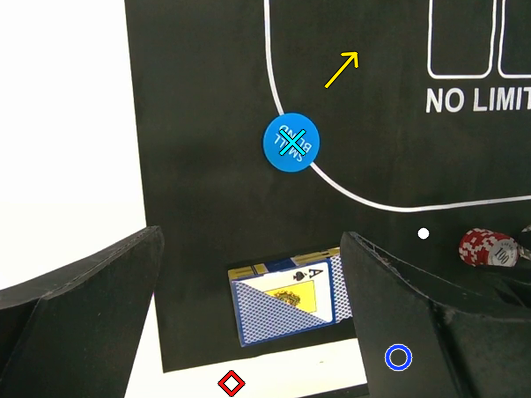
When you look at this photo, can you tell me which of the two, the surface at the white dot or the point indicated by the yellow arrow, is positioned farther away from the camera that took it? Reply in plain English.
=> Of the surface at the white dot and the point indicated by the yellow arrow, the one with the larger depth is the surface at the white dot.
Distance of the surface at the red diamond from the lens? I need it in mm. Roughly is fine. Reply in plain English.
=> The distance from the camera to the surface at the red diamond is 331 mm.
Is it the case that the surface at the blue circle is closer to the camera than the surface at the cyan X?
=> yes
